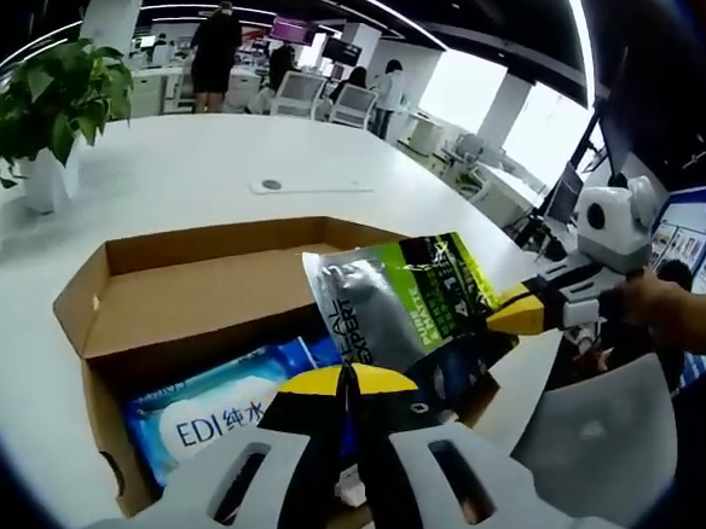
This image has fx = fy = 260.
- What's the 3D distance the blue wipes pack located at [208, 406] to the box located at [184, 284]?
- Roughly 12.0 centimetres.
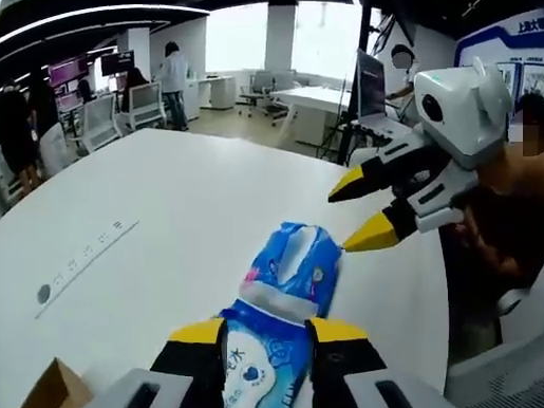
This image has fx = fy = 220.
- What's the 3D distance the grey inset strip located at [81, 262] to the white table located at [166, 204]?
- Roughly 21.2 centimetres.
